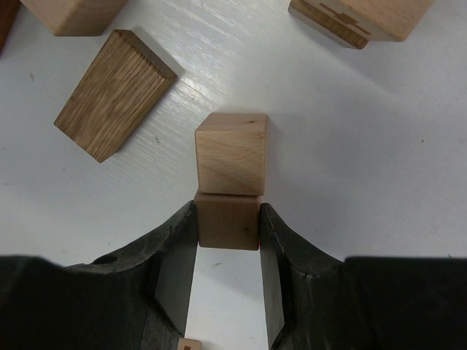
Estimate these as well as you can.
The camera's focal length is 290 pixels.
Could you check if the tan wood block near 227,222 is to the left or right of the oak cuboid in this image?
right

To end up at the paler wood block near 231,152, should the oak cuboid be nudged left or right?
right

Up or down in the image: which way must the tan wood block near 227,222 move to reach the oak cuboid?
up

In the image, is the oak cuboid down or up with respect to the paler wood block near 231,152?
up

